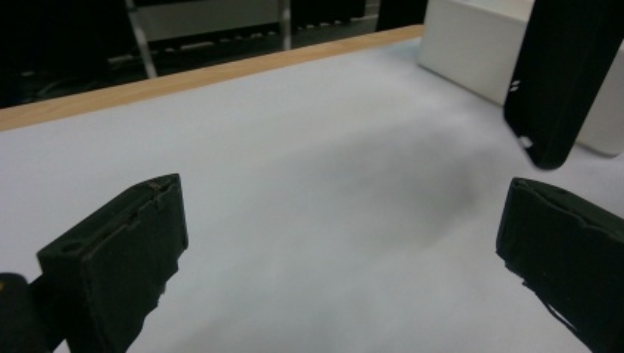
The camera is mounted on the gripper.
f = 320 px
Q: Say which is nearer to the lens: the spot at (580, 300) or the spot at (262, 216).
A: the spot at (580, 300)
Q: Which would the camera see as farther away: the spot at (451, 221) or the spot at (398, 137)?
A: the spot at (398, 137)
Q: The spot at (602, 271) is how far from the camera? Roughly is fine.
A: 0.06m
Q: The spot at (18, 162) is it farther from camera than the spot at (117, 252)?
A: yep
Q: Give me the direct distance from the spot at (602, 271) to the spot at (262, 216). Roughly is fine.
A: 0.20m
